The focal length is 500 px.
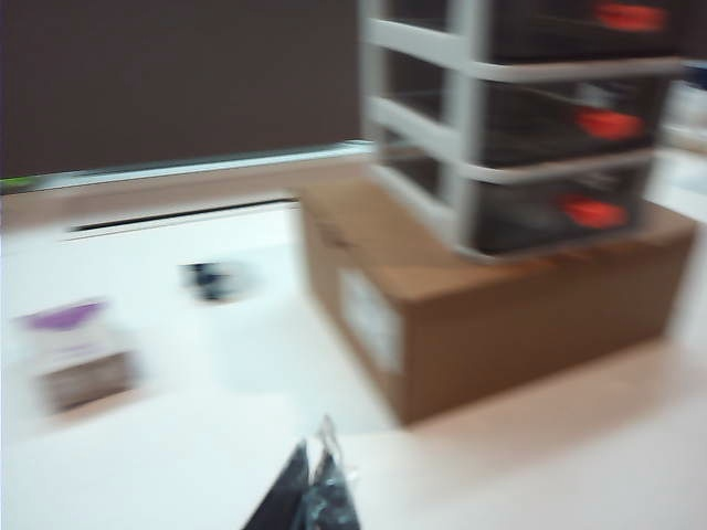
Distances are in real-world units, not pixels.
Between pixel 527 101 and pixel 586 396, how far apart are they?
0.195 metres

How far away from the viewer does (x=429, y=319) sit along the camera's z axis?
0.866 ft

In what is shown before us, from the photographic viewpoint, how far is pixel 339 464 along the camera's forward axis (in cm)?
27.6

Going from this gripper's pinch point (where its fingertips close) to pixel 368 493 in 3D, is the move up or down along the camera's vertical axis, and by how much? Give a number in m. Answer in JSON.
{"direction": "down", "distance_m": 0.080}

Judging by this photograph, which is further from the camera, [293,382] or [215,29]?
[215,29]

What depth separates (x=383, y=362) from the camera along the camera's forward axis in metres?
0.287

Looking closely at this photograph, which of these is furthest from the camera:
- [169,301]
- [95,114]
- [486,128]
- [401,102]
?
[95,114]

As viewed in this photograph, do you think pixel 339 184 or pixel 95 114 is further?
pixel 95 114

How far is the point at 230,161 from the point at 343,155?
0.164m

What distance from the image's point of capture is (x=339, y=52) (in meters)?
0.649

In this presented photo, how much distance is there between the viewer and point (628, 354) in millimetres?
362

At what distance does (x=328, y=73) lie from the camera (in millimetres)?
656

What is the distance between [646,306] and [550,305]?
0.295 ft

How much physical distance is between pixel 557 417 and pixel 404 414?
0.321 ft

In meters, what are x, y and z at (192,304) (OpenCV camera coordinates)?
(-0.136, 0.030, 0.402)

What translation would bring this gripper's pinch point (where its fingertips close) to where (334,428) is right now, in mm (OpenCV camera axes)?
(-8, 58, 202)

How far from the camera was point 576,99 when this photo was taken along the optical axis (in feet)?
0.834

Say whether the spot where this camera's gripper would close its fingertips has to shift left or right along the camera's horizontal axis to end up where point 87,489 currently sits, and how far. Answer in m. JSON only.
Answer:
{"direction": "left", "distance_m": 0.133}

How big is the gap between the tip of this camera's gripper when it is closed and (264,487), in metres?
0.190

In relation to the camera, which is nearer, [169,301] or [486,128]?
[486,128]

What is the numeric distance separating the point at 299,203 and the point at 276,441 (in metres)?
0.166

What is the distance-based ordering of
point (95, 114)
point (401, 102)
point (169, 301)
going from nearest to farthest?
point (401, 102) → point (169, 301) → point (95, 114)

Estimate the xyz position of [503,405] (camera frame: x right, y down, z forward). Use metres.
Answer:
(0.088, 0.088, 0.317)

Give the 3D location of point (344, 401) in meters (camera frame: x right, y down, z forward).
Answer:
(-0.012, 0.085, 0.316)

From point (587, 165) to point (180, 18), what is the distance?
0.483 meters

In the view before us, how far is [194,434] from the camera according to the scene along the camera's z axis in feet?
0.959

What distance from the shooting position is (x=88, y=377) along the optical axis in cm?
30.4
